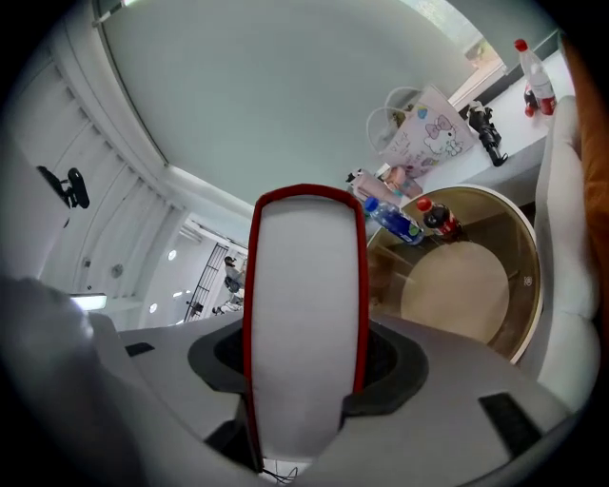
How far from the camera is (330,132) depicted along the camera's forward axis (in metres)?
0.585

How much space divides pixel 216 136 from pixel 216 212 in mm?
1139

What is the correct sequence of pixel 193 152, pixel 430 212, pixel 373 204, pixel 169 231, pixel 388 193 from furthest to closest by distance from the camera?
pixel 169 231, pixel 193 152, pixel 388 193, pixel 373 204, pixel 430 212

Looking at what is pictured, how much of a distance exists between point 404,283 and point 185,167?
2199mm

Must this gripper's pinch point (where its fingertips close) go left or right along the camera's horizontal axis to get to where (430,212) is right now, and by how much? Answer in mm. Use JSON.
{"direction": "right", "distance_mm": 267}

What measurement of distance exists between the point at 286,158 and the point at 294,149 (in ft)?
0.302

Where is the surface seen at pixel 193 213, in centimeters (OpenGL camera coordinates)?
(-210.3, 47.7, -233.1)

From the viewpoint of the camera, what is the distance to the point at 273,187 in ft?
3.727

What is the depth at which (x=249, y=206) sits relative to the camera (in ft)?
4.945

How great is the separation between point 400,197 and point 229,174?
1.297 metres

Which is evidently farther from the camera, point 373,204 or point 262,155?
point 262,155

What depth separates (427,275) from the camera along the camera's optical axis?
49.9cm

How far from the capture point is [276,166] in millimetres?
910

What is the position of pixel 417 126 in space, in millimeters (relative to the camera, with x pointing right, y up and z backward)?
(391, 392, -347)

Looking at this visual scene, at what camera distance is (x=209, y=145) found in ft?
2.818

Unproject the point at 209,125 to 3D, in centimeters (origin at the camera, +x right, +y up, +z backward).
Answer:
(-61.0, 73.3, -68.7)

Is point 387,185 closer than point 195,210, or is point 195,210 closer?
point 387,185

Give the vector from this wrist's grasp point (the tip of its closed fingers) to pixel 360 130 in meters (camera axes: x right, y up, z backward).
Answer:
(0.252, 0.529, -0.421)

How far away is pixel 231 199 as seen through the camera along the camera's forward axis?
4.806ft

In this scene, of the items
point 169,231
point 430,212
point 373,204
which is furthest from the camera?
point 169,231

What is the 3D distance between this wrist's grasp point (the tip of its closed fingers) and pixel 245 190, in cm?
143.2

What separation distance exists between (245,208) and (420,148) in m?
1.534

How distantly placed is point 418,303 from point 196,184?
7.067ft

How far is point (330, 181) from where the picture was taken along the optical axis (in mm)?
876

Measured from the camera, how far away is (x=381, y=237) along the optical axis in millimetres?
622

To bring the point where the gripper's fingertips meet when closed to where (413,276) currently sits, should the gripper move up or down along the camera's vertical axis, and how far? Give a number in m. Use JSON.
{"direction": "down", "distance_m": 0.124}

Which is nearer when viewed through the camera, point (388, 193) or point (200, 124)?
point (388, 193)
